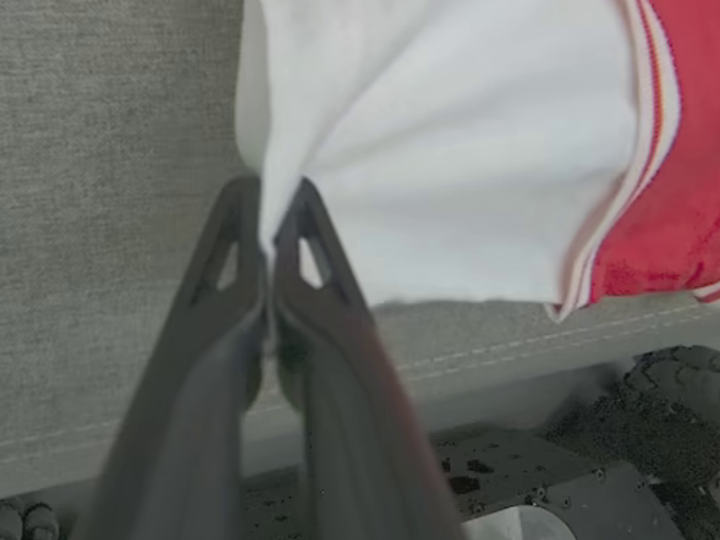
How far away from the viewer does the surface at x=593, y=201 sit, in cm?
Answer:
19.9 cm
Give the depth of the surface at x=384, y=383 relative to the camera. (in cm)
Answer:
7.6 cm
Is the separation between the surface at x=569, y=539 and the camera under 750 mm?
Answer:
Yep
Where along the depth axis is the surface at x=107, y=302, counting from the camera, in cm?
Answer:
17.1 cm
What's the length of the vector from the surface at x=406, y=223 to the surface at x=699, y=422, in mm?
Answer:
465 mm
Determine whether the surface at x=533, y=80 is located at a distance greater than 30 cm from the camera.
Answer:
Nope
